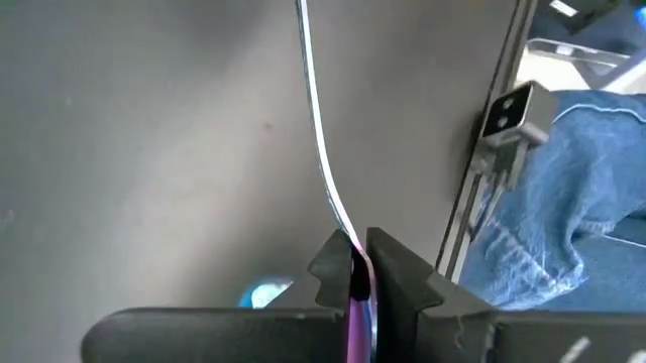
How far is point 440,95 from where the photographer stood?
293mm

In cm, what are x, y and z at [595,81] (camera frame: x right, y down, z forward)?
(74.3, -28.7, 89.2)

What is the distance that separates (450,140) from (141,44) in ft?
0.849

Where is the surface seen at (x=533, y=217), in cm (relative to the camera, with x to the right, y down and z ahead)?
(18.8, 2.9, 29.4)

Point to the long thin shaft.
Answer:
[315,120]

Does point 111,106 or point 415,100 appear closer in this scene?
point 111,106

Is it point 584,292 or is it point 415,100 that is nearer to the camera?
point 415,100

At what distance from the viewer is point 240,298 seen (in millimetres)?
226

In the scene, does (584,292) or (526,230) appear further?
(584,292)

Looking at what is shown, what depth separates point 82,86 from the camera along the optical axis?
8.83 inches

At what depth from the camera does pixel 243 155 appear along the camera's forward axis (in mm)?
242

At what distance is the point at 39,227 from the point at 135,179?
0.203ft

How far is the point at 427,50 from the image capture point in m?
0.299

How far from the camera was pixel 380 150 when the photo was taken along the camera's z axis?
0.884ft

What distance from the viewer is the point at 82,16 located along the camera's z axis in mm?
233

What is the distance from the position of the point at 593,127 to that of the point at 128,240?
15.16 inches

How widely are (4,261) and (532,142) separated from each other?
0.364m

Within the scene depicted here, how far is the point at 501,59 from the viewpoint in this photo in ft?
1.044
